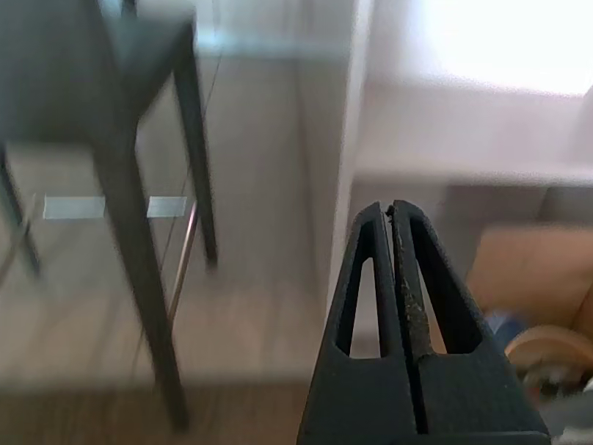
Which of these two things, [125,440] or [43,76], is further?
[125,440]

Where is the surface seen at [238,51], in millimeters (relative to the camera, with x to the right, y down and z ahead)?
(-266, -819, 2328)

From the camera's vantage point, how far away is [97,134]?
0.508 metres

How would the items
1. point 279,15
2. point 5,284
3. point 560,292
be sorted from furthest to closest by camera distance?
point 279,15, point 5,284, point 560,292

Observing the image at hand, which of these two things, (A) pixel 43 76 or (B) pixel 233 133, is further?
(B) pixel 233 133

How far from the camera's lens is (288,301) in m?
1.084

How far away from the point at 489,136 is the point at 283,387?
0.594 m

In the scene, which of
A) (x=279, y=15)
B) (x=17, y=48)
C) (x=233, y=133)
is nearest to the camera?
(x=17, y=48)

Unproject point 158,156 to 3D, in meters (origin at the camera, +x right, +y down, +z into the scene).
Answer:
(-0.437, -0.211, 1.589)

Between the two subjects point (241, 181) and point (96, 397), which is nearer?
point (96, 397)

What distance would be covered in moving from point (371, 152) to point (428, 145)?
3.84 inches

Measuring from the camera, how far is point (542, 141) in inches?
29.20

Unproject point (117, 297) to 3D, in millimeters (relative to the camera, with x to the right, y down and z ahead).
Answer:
(-388, 166, 1085)

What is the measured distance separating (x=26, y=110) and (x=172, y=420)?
1.835 ft

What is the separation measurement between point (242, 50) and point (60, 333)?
1.710m

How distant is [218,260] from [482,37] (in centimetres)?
76.8

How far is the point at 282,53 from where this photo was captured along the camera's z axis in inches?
91.57

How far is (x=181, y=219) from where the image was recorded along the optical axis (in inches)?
52.00

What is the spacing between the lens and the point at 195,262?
3.862 feet

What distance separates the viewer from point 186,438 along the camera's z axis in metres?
0.832

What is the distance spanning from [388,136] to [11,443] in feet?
2.614

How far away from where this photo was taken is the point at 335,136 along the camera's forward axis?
2.323 ft

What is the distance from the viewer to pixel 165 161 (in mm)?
1566
